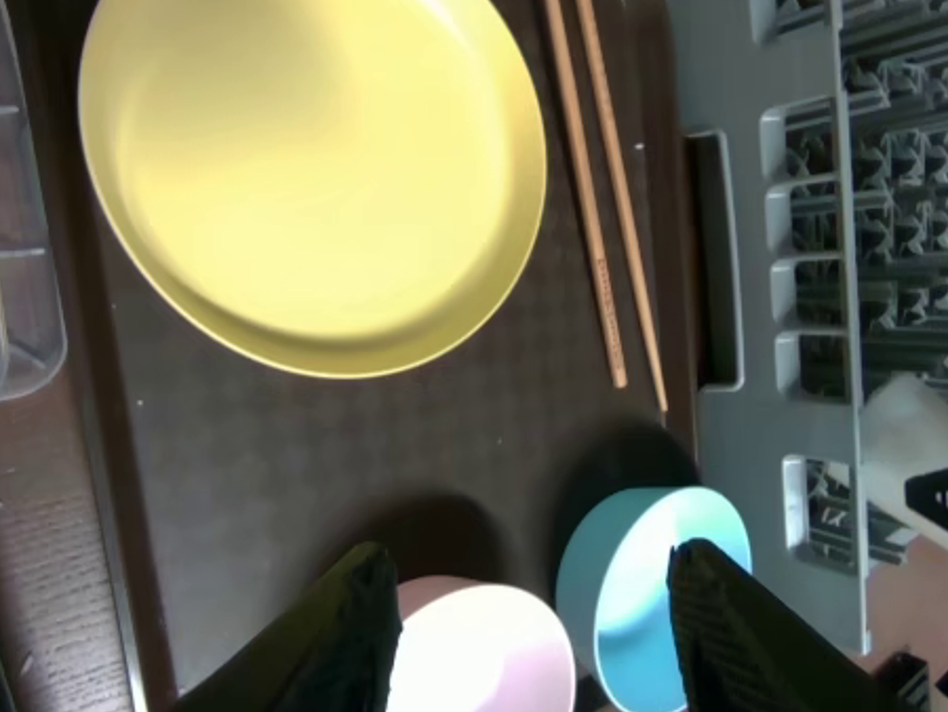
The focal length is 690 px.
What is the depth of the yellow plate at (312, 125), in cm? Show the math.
True size ≈ 18.4 cm
Opposite edges: (89, 166), (544, 166)
Size in the image = 544 - 89 = 455 px
Depth = focal length · true size / size in the image = 690 · 18.4 / 455 = 27.9 cm
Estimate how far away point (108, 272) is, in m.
0.237
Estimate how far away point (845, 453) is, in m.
0.355
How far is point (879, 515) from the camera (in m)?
0.390
